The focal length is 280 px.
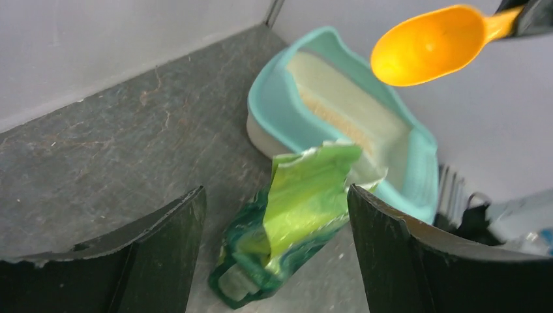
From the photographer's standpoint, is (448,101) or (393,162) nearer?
(393,162)

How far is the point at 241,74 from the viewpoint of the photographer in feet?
2.339

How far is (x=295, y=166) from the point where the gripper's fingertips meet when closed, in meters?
0.093

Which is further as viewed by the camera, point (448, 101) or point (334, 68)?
point (448, 101)

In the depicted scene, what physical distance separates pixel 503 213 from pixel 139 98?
0.760m

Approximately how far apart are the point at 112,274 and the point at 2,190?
1.534ft

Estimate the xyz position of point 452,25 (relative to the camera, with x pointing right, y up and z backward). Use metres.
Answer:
(0.161, 0.123, -0.261)

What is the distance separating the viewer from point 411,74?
25.6 cm

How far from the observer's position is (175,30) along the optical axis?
0.601m

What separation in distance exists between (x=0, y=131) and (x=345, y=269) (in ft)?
2.025

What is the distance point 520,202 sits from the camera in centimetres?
55.5

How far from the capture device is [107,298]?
6.3cm

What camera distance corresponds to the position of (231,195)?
52.4 cm

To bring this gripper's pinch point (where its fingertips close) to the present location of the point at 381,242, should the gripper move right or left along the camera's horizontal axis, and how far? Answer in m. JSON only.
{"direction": "right", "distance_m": 0.038}

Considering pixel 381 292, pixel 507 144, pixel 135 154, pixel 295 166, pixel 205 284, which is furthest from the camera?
pixel 507 144

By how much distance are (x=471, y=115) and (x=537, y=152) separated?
190mm

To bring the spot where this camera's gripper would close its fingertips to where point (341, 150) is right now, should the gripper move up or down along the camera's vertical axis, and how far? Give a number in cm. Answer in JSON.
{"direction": "up", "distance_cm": 2.5}

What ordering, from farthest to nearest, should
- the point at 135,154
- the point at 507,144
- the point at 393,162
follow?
1. the point at 507,144
2. the point at 393,162
3. the point at 135,154

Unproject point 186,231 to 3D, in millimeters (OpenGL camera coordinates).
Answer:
(-39, -30, -114)

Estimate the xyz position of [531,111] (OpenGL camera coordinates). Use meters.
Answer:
(0.631, 0.116, -0.703)

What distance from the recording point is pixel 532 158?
2.493 feet

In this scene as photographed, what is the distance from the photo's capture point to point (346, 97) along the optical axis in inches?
30.14

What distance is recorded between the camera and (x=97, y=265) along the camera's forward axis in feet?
0.196

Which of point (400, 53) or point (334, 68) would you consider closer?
point (400, 53)

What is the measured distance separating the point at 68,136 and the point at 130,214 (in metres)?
0.170

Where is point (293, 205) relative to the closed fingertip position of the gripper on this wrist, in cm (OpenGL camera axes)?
(1.5, -3.1, -14.1)

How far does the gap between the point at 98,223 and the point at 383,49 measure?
1.440 feet
